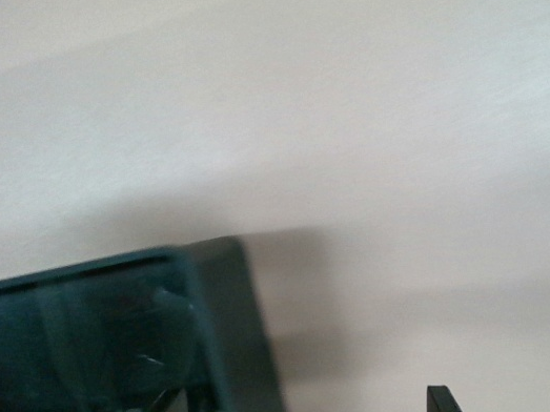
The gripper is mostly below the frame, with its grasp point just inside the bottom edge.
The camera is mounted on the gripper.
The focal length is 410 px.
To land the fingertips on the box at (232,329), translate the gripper 0.05 meters to the left, 0.00 meters up and 0.07 meters forward.
